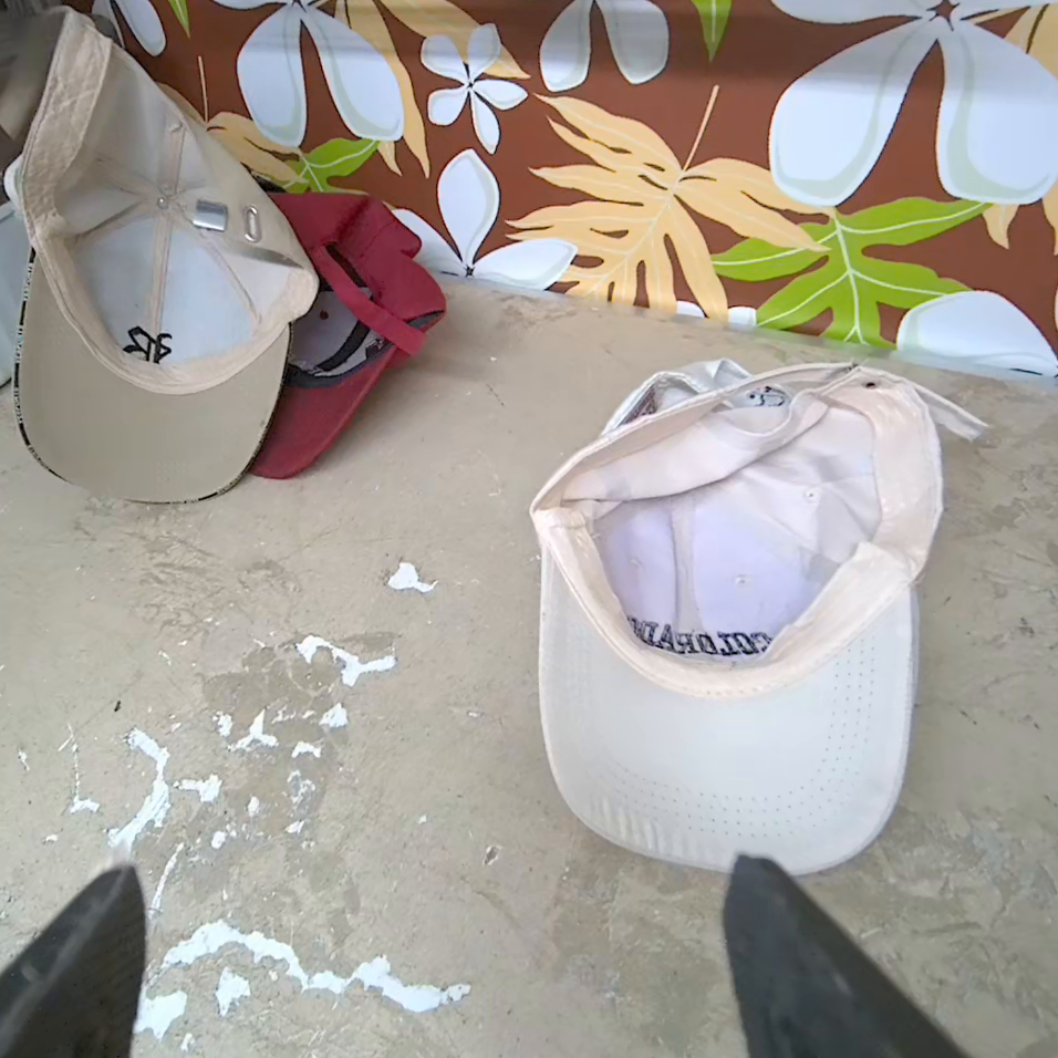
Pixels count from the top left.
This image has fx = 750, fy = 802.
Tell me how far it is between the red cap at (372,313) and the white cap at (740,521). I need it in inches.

11.8 in.

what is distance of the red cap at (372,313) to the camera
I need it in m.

0.576 m.

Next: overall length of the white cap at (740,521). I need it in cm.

25.2 cm.

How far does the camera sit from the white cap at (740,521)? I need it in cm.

45.7 cm.

